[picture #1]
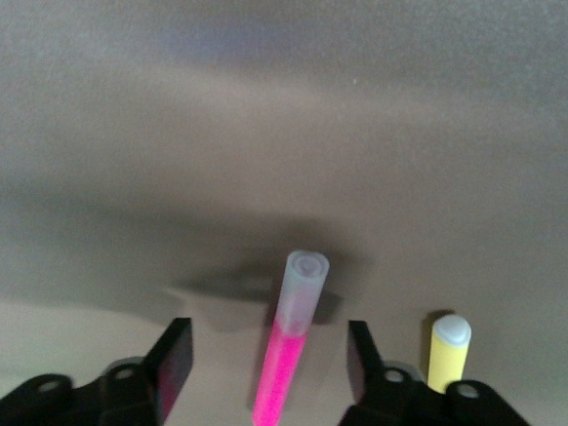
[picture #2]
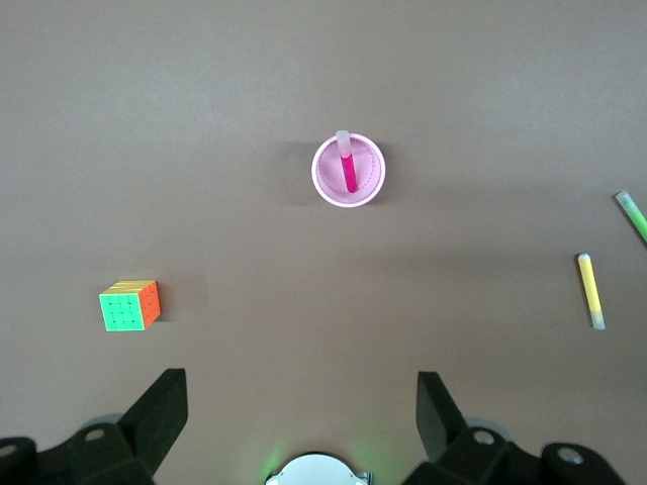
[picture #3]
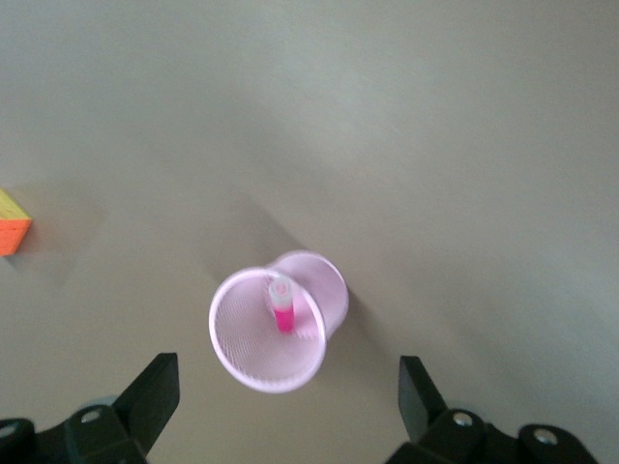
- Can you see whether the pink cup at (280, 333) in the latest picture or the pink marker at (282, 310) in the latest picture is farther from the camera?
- The pink cup
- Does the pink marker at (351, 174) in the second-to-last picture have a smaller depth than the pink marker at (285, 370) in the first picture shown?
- No
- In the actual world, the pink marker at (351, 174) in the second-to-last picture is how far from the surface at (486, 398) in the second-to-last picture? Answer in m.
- 0.452 metres
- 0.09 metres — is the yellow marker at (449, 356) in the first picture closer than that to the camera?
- No
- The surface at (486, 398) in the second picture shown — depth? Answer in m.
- 0.663 metres
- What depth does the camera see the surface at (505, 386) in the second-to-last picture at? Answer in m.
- 0.656 metres
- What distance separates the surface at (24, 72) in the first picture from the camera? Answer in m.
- 0.098 metres
